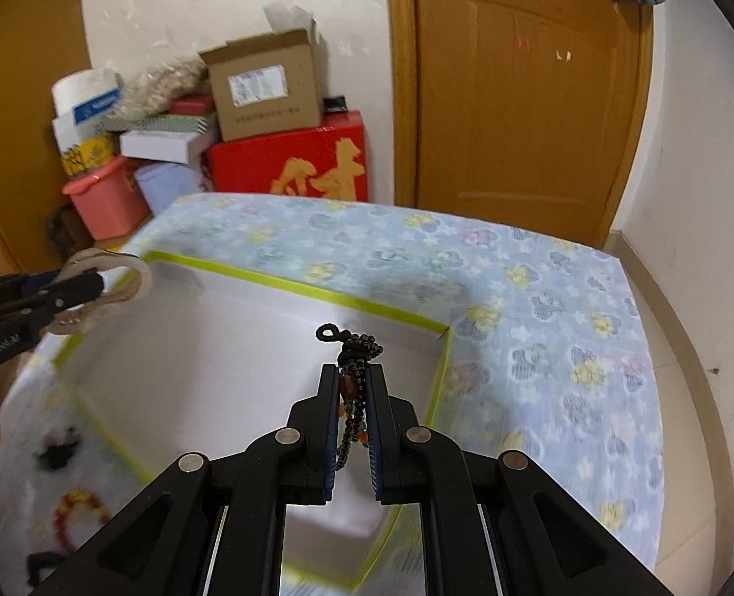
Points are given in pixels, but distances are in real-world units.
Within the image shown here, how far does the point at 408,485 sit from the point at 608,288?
0.942 ft

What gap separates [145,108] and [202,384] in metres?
0.680

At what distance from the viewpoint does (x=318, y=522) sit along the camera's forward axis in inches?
5.12

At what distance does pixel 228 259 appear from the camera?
282 millimetres

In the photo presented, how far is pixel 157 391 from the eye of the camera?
0.181 m

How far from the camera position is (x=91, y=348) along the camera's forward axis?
0.195 meters

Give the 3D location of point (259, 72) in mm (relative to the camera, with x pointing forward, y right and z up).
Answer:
(528, -230, 499)

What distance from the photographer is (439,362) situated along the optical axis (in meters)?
0.173

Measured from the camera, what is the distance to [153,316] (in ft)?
0.754

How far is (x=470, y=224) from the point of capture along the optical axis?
30.3cm

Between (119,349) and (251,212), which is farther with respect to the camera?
(251,212)

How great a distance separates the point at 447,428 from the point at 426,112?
0.808 metres

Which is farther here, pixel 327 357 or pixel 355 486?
pixel 327 357

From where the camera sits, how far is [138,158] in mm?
607

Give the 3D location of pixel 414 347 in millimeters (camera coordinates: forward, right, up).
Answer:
(191, 30, -30)

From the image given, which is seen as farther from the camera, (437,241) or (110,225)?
(110,225)

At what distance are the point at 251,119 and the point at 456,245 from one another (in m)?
0.605

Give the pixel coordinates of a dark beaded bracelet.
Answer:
(354, 362)
